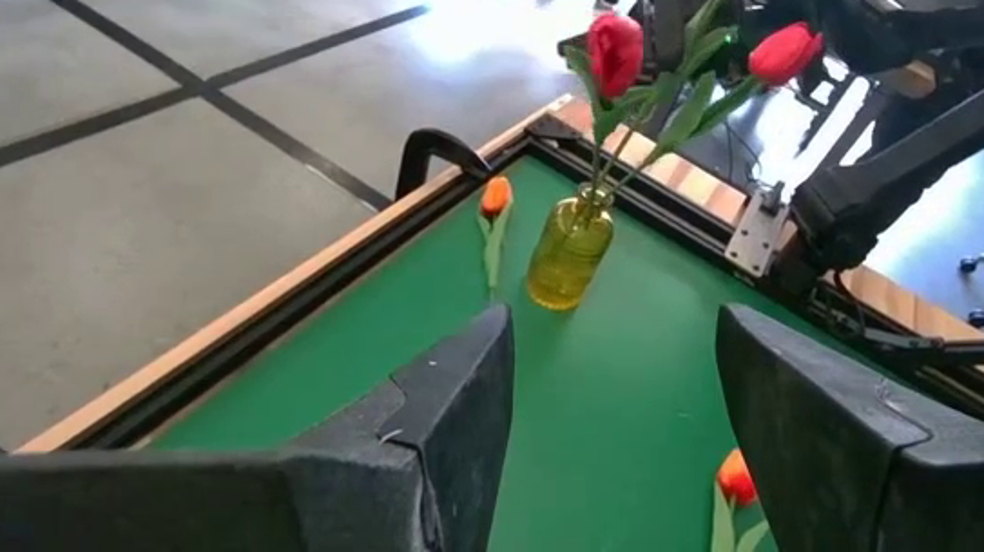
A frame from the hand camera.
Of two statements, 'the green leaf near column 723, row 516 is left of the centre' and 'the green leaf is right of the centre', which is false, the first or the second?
The first.

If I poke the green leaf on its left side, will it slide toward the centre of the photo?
No.

